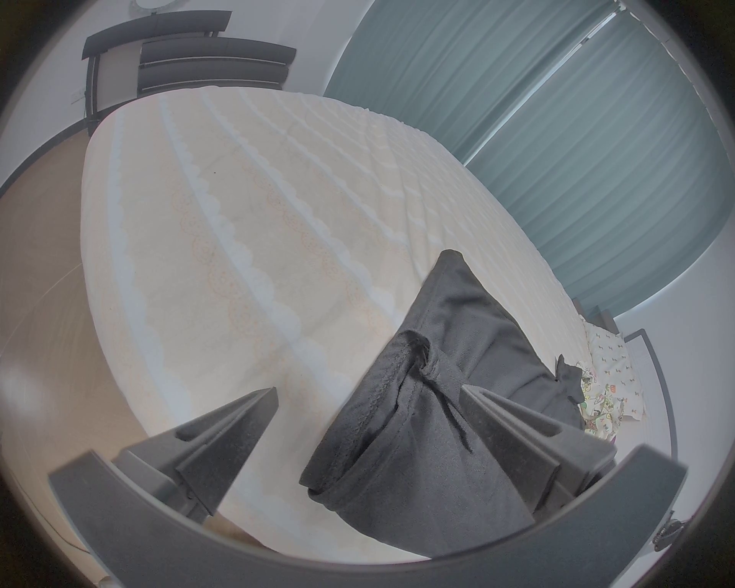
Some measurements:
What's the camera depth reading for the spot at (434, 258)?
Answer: 24.2 centimetres.
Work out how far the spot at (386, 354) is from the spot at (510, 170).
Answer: 162.6 centimetres.
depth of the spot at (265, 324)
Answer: 11.3 centimetres.
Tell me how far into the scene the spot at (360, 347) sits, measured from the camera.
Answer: 13.8 centimetres.
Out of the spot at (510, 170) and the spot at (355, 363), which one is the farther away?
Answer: The spot at (510, 170).
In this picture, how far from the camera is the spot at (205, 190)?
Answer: 13.0 centimetres.
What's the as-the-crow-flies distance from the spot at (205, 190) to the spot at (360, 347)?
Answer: 18.5 centimetres.
